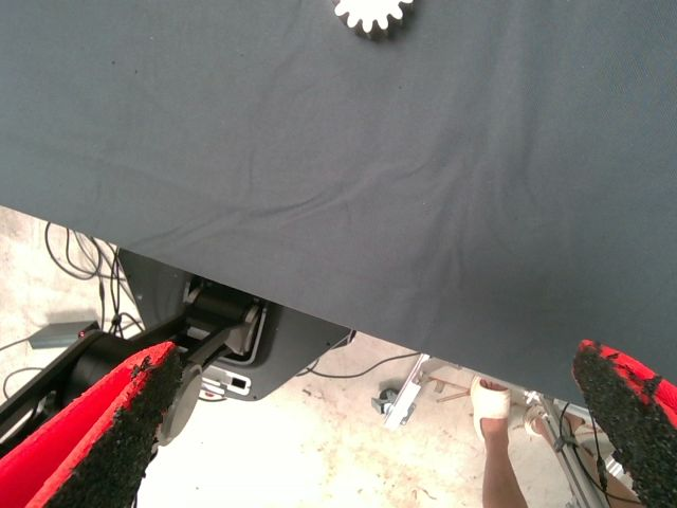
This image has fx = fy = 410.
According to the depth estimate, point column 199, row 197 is thirty-two centimetres from the camera.
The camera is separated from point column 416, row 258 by thirty-two centimetres.
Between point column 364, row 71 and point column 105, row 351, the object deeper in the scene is point column 105, row 351.
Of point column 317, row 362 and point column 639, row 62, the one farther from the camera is point column 317, row 362.
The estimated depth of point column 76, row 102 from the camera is thirty-one centimetres.
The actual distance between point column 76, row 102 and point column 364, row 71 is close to twenty-two centimetres.
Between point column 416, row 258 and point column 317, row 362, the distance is one hundred twelve centimetres.
